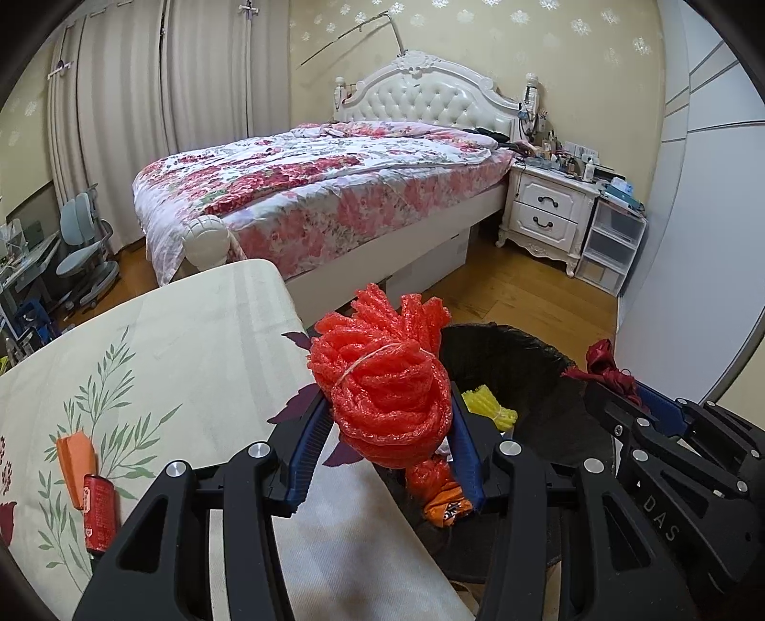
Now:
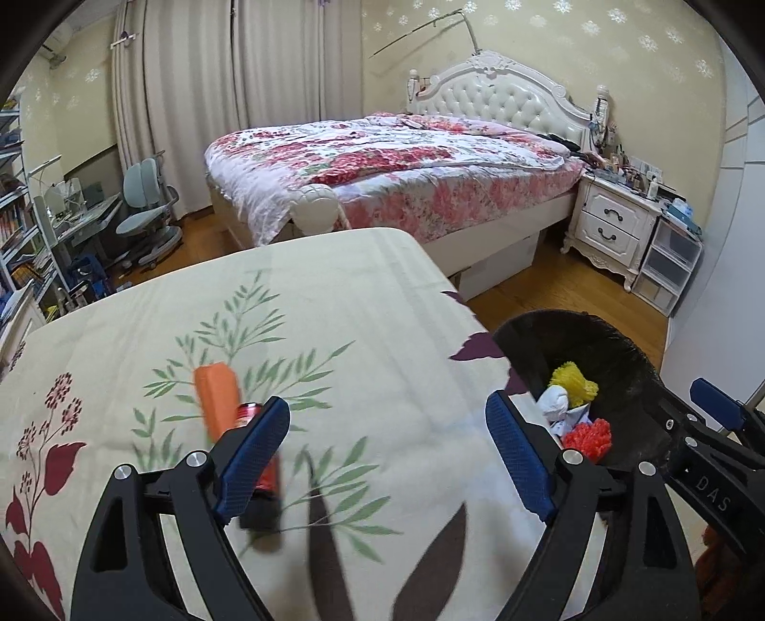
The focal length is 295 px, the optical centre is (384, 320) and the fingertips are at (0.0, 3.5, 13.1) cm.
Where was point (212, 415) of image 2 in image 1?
[71, 483]
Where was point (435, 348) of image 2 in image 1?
[255, 408]
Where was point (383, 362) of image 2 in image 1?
[203, 426]
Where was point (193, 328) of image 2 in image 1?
[74, 393]
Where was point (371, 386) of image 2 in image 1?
[188, 454]
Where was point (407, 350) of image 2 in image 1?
[226, 412]
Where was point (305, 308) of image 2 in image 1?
[152, 368]
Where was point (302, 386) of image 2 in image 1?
[137, 454]
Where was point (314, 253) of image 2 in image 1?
[174, 301]
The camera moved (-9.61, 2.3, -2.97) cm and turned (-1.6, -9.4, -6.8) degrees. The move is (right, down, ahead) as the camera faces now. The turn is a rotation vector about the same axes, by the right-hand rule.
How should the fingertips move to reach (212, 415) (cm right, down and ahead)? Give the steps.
Same point in image 1: (71, 483)
Lens distortion: too large to triangulate
Estimated depth ≈ 14.0 cm
Right of the camera ≈ -9.8 cm
Down from the camera ≈ 5.3 cm
From the fingertips = (right, down, depth) − fingertips = (-9.8, 5.3, 14.0) − (0.0, 3.5, 13.1) = (-9.8, 1.8, 0.9) cm
Between the fingers? no
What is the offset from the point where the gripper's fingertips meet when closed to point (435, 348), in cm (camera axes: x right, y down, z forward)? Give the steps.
Same point in image 1: (255, 408)
Lens distortion: too large to triangulate
Estimated depth ≈ 21.2 cm
Right of the camera = (x − centre x) × depth ÷ focal length = (435 − 384) × 21.2 ÷ 295 = 3.7 cm
Down from the camera = (y − centre y) × depth ÷ focal length = (348 − 320) × 21.2 ÷ 295 = 2.0 cm
From the fingertips = (right, down, depth) − fingertips = (3.7, 2.0, 21.2) − (0.0, 3.5, 13.1) = (3.7, -1.5, 8.1) cm
Between the fingers? no
